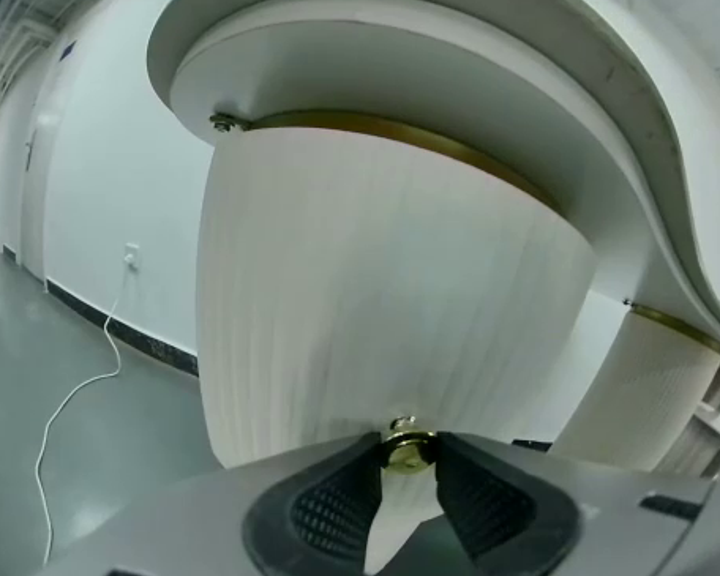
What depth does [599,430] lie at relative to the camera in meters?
0.330

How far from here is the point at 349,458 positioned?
0.083m

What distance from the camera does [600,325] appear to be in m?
0.411

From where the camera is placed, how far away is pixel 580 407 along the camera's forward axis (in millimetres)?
426

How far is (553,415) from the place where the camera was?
499 mm

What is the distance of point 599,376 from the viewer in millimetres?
395

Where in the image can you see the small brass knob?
(406, 437)
